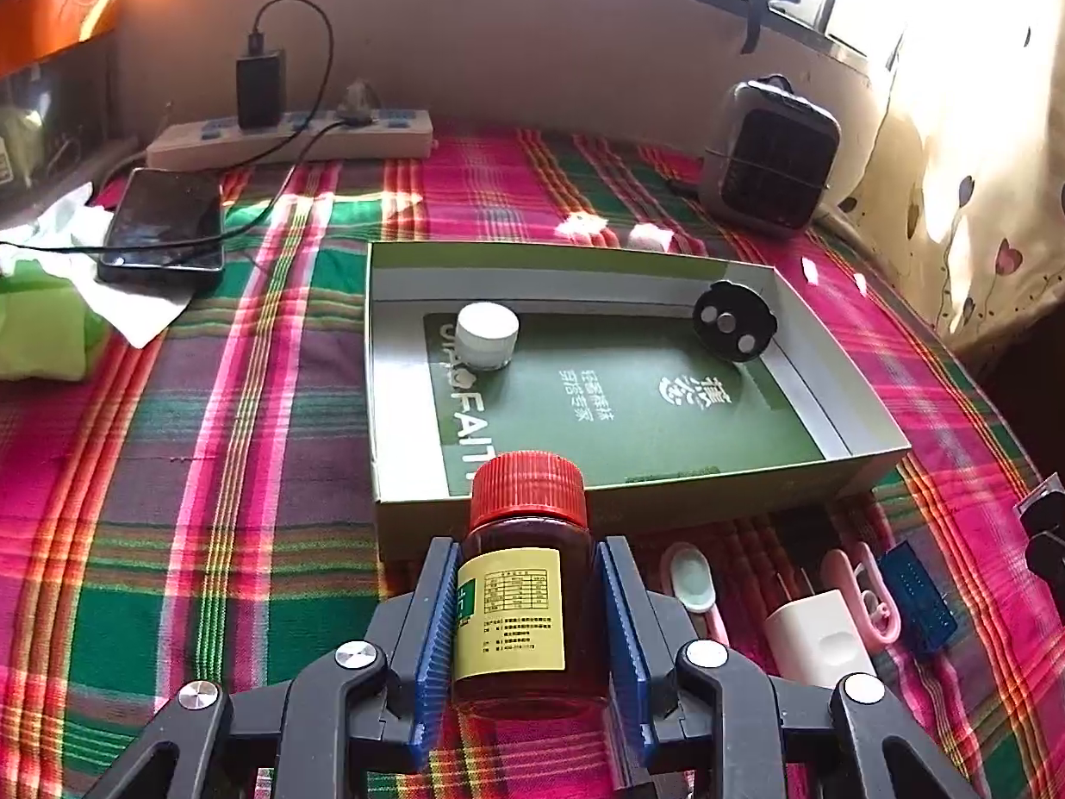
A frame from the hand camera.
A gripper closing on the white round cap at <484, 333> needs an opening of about 3 cm.
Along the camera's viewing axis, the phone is 27 cm out.
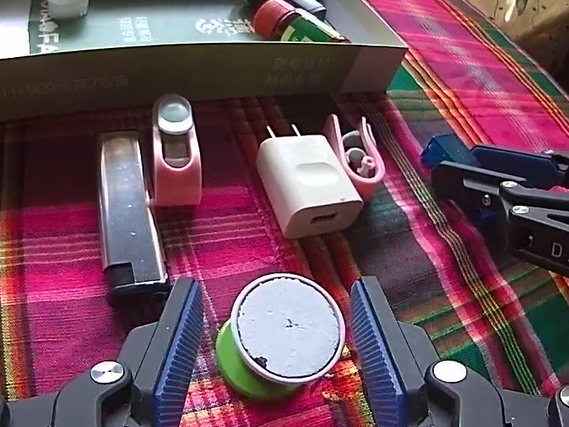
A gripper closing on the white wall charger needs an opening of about 3 cm.
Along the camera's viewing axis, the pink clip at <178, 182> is 16 cm out.
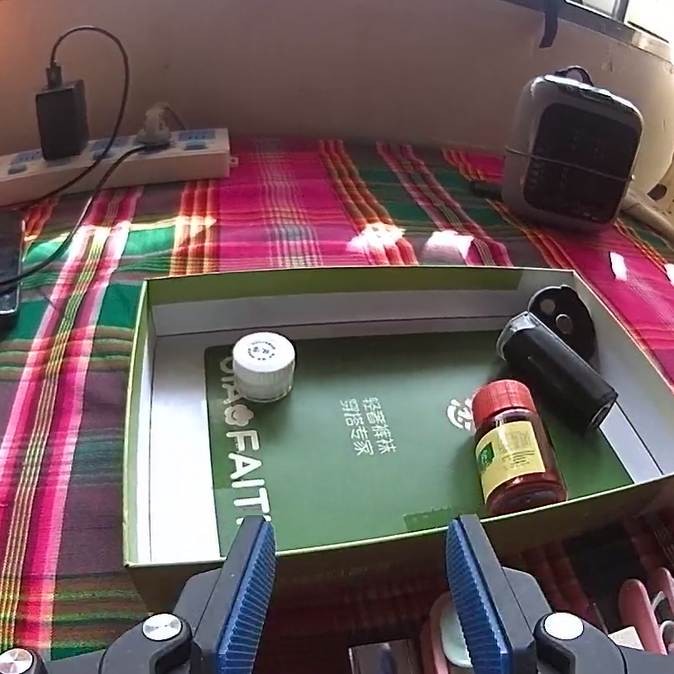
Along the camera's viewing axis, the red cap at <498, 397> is 21 cm out.
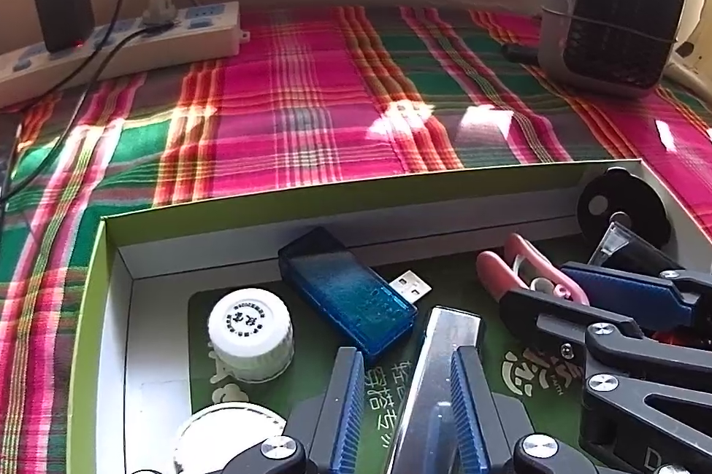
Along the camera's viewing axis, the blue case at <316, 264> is 16 cm out.
